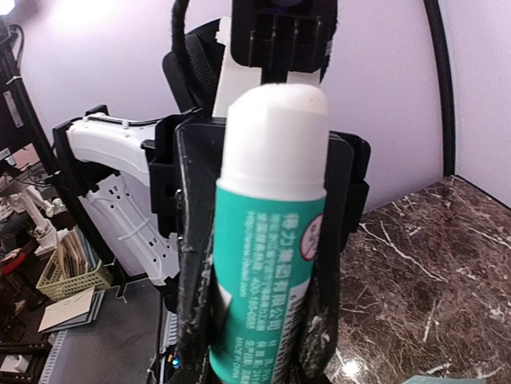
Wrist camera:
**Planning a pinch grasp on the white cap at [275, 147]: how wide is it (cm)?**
My estimate is 2.1 centimetres.

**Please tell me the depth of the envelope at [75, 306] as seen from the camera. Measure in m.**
Estimated at 0.624 metres.

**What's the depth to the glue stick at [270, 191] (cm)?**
4.9 centimetres or so.

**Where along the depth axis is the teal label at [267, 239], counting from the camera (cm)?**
5.0 centimetres, roughly.

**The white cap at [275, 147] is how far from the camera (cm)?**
It's about 4.8 centimetres away.

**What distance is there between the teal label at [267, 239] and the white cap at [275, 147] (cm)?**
It's about 1.7 centimetres.

